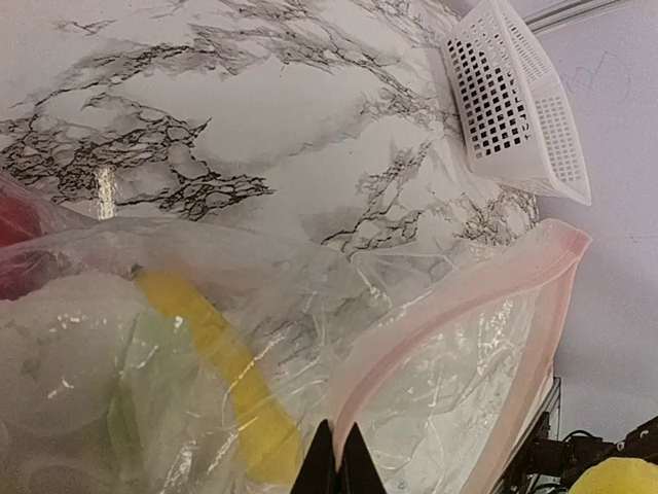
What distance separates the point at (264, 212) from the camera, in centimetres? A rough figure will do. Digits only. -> 20
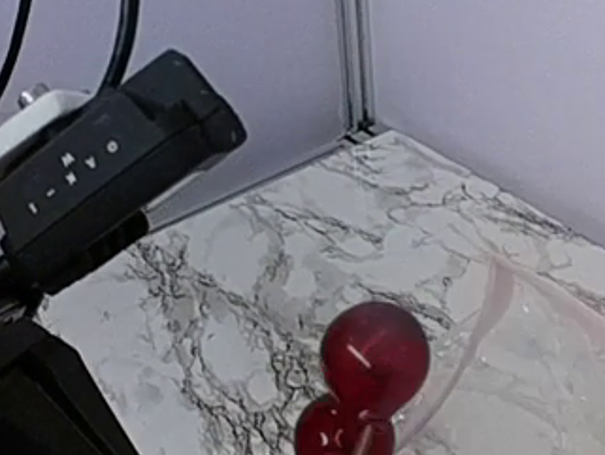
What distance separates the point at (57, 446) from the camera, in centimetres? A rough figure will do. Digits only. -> 13
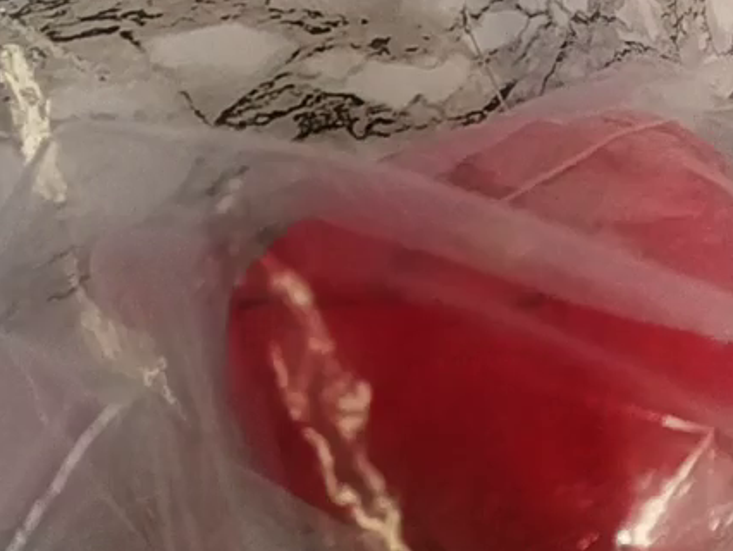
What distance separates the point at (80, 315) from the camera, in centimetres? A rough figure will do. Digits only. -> 8
